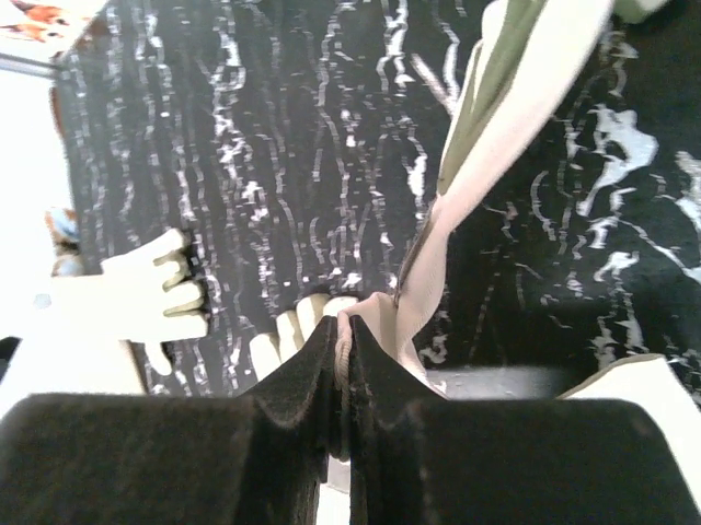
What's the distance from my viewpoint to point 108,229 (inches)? 26.5
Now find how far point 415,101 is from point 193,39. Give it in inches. 12.0
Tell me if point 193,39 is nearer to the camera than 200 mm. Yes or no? no
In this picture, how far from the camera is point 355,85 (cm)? 33.0
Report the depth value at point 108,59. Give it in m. 0.609
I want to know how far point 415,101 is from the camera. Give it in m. 0.298
